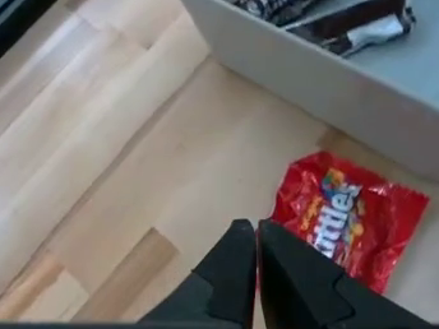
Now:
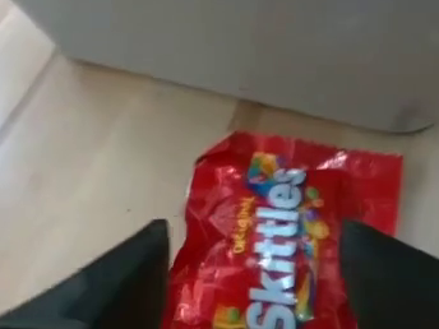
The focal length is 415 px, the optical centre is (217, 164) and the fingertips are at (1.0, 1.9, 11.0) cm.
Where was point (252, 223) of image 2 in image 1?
[316, 214]
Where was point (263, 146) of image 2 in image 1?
[337, 165]
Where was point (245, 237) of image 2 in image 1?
[310, 221]
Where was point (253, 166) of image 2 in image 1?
[327, 177]
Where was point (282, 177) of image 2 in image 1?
[344, 190]
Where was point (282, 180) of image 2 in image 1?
[344, 191]
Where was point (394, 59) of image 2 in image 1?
[430, 146]
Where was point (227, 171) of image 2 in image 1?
[310, 176]
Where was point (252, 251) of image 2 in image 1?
[312, 231]
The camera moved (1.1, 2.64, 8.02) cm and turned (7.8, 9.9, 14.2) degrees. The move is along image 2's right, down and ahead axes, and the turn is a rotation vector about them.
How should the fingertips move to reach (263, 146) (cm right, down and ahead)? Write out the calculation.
In image 1: (337, 165)
Lens distortion: small
Without the rotation = (337, 165) rotated by (-7.8, -9.9, -14.2) degrees = (267, 200)
Shift in y = 200 - 146 = 54 px
Pixels from centre = 200 - 164 = 36 px
Depth = (focal length * move down - pixels from centre * move ahead) / shift = (415 * 2.64 - 36 * 8.02) / 54 = (1095.6 - 288.72) / 54 = 806.88 / 54 = 14.9 cm
Right of the camera = (x - centre x) * depth / focal length = (263 - 217) * 14.9 / 415 = 1.7 cm
Down from the camera = (y - centre y) * depth / focal length = (146 - 164) * 14.9 / 415 = -0.6 cm
From the fingertips = (right, down, depth) - fingertips = (1.7, -0.6, 14.9) - (1.0, 1.9, 11.0) = (0.7, -2.5, 3.9) cm
Is that point where the fingertips would close? no
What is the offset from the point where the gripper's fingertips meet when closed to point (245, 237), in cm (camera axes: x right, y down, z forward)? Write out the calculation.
In image 1: (310, 221)
Lens distortion: small
Without the rotation = (310, 221) rotated by (-7.8, -9.9, -14.2) degrees = (257, 261)
Shift in y = 261 - 237 = 24 px
Pixels from centre = 261 - 164 = 97 px
Depth = (focal length * move down - pixels from centre * move ahead) / shift = (415 * 2.64 - 97 * 8.02) / 24 = (1095.6 - 777.94) / 24 = 317.66 / 24 = 13.2 cm
Right of the camera = (x - centre x) * depth / focal length = (245 - 217) * 13.2 / 415 = 0.9 cm
Down from the camera = (y - centre y) * depth / focal length = (237 - 164) * 13.2 / 415 = 2.3 cm
From the fingertips = (right, down, depth) - fingertips = (0.9, 2.3, 13.2) - (1.0, 1.9, 11.0) = (-0.1, 0.4, 2.2) cm
Is that point where the fingertips would close? no
